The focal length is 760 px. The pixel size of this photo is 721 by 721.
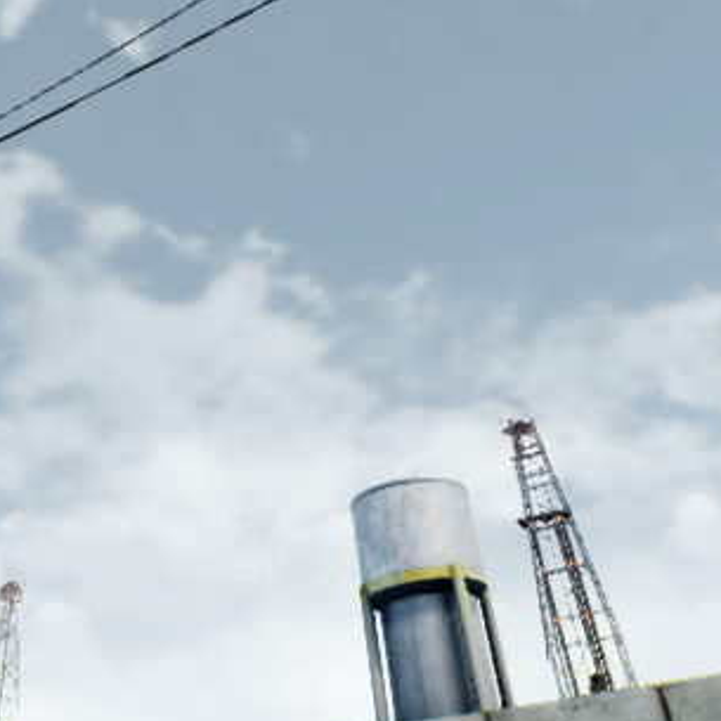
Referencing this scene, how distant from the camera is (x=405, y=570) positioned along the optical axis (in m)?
25.1

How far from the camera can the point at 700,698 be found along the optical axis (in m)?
5.51

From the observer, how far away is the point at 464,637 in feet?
79.2

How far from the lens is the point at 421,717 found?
23.7 meters

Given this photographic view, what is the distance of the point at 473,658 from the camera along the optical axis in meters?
23.8

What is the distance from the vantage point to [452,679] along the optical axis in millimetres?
23942

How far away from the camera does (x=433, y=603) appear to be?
25.0 metres

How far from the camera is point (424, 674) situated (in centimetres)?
2409

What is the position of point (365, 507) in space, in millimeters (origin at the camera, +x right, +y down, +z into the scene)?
(-107, 5092, 26818)

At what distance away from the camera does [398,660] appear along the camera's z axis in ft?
81.2

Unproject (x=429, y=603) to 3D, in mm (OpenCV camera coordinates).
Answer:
(1859, 7613, 24974)

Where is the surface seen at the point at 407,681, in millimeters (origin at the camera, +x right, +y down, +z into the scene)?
(1142, 9659, 24287)
